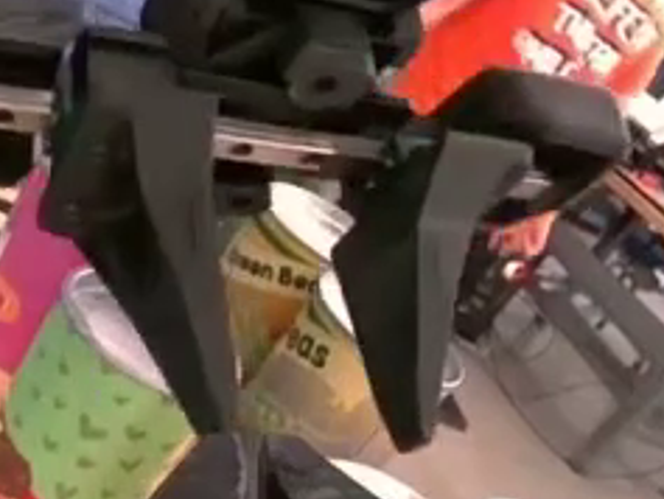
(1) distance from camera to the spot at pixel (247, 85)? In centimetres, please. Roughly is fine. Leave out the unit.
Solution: 22
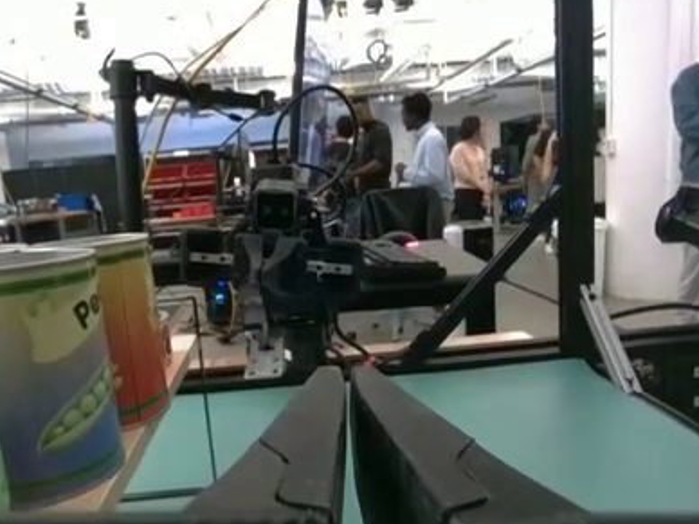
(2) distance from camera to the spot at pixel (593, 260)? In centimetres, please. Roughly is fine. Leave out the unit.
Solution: 79
